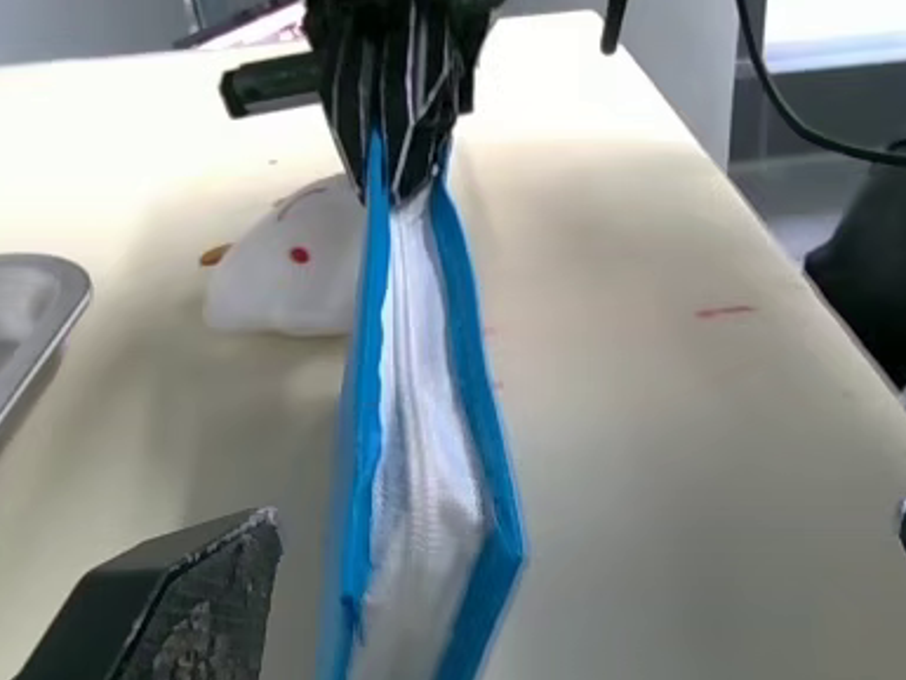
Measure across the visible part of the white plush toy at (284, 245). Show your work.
Physical size ≈ 5.0 cm
Edges: (277, 334), (289, 193)
Size in pixels = sqrt((289 - 277)^2 + (334 - 193)^2) = 142 px
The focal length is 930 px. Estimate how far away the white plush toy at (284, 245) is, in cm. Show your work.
Distance = focal length * physical size / size in pixels = 930 * 5.0 / 142 = 32.7 cm
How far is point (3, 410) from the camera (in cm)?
28.2
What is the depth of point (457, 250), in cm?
20.7
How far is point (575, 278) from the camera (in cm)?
36.2
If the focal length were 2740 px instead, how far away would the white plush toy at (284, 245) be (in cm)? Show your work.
Distance = focal length * physical size / size in pixels = 2740 * 5.0 / 142 = 96.5 cm
